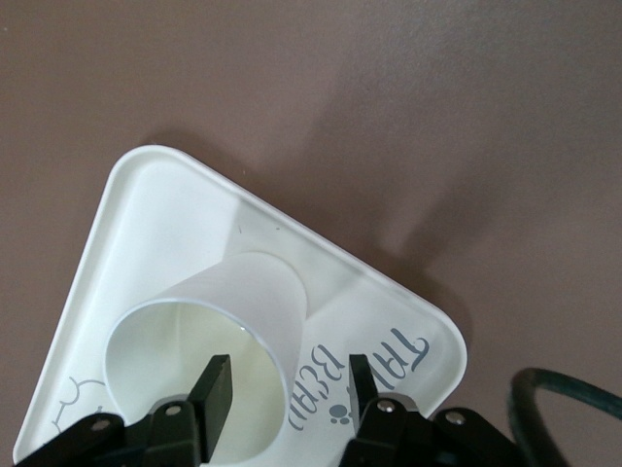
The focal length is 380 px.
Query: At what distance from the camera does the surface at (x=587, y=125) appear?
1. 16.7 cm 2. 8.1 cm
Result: 1
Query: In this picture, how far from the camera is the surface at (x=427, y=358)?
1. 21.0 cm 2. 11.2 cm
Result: 1
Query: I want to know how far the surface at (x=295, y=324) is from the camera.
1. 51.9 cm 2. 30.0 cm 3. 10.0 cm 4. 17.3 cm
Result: 4
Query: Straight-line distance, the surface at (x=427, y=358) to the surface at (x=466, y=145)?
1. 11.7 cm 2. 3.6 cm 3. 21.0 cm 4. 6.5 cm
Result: 1
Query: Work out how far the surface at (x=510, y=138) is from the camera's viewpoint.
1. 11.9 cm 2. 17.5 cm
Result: 2
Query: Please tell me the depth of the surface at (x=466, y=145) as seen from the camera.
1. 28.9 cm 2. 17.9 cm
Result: 2
